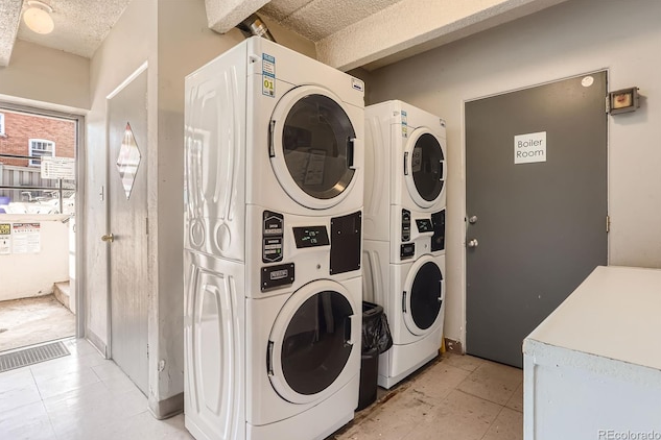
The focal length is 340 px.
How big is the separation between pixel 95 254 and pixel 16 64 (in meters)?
1.59

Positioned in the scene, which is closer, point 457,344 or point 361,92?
point 361,92

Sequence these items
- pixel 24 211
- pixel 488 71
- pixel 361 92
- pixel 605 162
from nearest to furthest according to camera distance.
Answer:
pixel 361 92 → pixel 605 162 → pixel 488 71 → pixel 24 211

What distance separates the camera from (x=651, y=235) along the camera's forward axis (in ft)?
6.69

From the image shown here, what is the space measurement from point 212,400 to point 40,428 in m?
1.10

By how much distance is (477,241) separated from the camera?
276 cm

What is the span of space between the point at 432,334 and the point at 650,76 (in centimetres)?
217

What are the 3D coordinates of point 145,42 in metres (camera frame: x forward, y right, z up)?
(2.02, -1.11, 1.07)

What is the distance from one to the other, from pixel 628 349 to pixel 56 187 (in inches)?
219

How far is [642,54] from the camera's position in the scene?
2052mm

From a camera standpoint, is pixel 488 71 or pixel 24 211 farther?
pixel 24 211

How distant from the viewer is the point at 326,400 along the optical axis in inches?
66.7

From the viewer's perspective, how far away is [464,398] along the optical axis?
2.18m

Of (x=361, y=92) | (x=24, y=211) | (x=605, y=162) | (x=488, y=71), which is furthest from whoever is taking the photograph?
(x=24, y=211)

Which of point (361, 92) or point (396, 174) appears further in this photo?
point (396, 174)

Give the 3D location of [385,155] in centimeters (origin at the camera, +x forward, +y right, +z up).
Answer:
(229, 38, 44)

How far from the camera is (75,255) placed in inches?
125

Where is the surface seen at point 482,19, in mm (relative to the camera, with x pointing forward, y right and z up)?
(1919, 867, 1143)

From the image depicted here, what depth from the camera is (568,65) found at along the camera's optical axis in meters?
2.32

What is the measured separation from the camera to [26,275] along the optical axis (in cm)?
440

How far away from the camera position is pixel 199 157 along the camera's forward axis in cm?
168

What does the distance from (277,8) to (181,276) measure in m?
1.90

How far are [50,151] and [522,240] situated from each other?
5.78 metres
